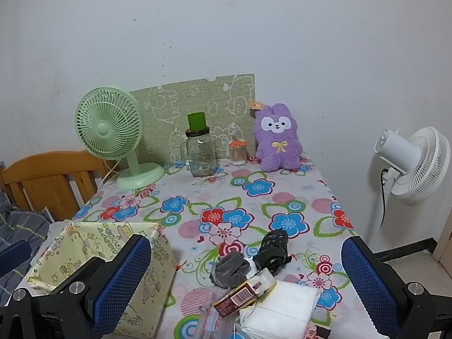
Which way the green fan moves to reach the purple plush toy, left or right in the image: right.
In terms of distance from the viewer, the pale yellow fabric storage box near x=82, y=241 is, compared with the green fan, closer.
If the pale yellow fabric storage box near x=82, y=241 were picked up and set down at the purple plush toy, it would have traveled across the image to the right.
The way the pale yellow fabric storage box near x=82, y=241 must go, vertically in the frame, to land at the purple plush toy is up.
